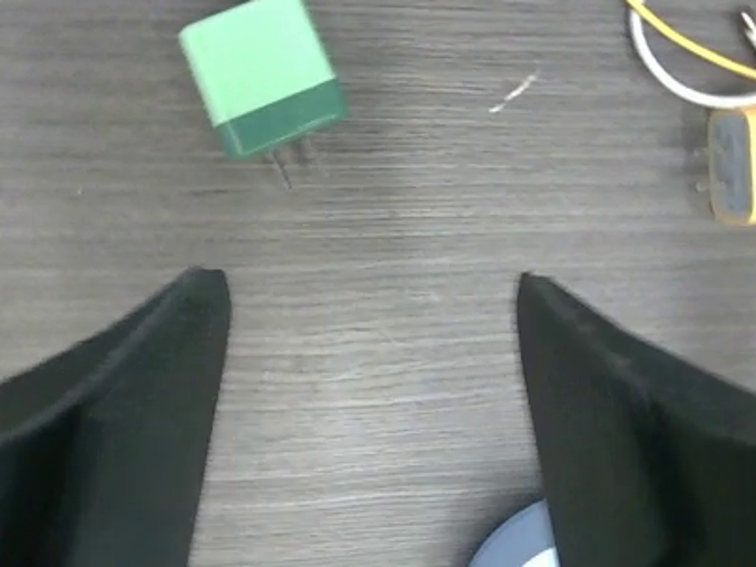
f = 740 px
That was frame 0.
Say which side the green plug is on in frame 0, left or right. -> left
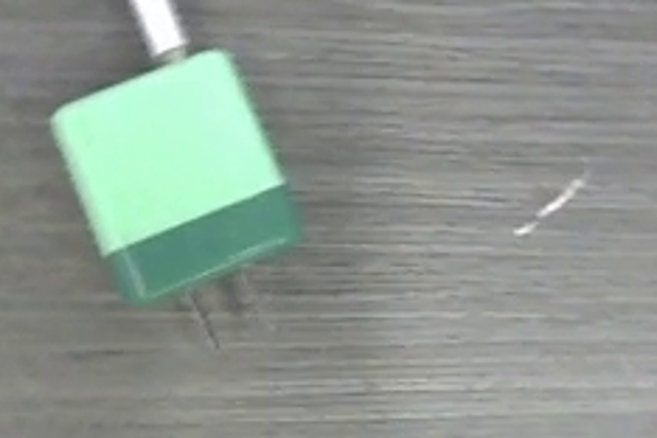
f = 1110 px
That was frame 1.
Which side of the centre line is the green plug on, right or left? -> left
